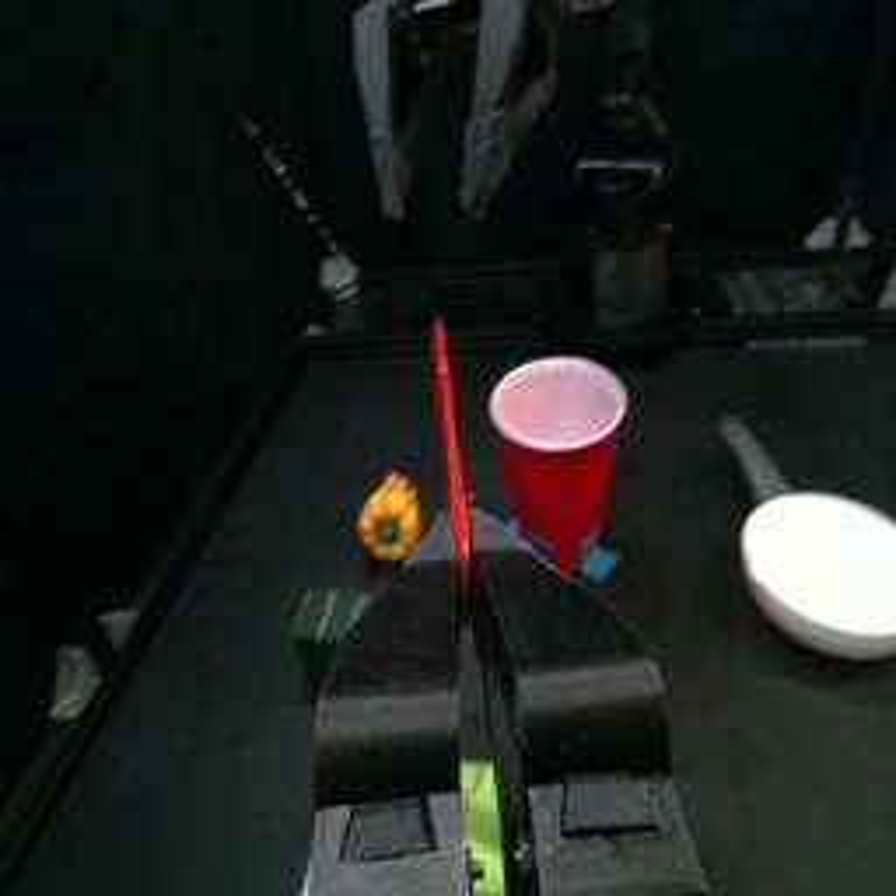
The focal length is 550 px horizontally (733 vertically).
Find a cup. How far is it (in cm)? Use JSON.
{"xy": [558, 421], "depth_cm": 45.2}
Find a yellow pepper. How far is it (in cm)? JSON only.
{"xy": [390, 519], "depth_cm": 45.8}
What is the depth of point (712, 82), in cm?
71.4
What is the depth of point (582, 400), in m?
0.439
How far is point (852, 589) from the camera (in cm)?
38.2
